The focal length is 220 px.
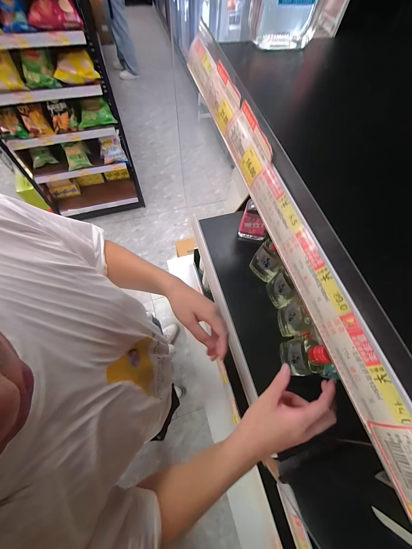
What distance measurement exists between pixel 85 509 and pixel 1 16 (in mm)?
1682

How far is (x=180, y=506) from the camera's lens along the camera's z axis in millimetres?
318

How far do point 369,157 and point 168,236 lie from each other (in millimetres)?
1780

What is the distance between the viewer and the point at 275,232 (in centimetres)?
17.5

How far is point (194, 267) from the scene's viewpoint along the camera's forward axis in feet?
2.835

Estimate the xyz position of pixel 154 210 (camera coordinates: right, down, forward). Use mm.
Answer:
(-513, -641, 2159)

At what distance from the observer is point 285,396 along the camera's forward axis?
1.174 ft

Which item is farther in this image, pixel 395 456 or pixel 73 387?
pixel 73 387

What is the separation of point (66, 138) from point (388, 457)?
74.07 inches

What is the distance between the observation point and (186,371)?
1.536 meters

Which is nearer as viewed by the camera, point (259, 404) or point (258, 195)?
point (258, 195)

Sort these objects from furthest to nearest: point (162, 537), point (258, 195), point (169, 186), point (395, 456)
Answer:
point (169, 186) > point (162, 537) > point (258, 195) > point (395, 456)

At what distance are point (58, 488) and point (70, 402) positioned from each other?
2.67 inches

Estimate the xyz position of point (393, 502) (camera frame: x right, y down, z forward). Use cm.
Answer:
(29.4, 35.8, 33.7)

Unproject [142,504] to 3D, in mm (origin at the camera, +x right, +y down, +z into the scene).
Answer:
(-90, 327, 306)

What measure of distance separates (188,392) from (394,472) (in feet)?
5.188

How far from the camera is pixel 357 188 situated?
452 millimetres

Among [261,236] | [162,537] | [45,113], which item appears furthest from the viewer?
[45,113]

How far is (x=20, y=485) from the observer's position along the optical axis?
17.4 cm

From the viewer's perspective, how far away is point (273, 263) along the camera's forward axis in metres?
0.454

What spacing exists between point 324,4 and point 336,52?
0.057 metres

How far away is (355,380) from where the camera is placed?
0.428 ft

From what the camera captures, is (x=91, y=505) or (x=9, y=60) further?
(x=9, y=60)
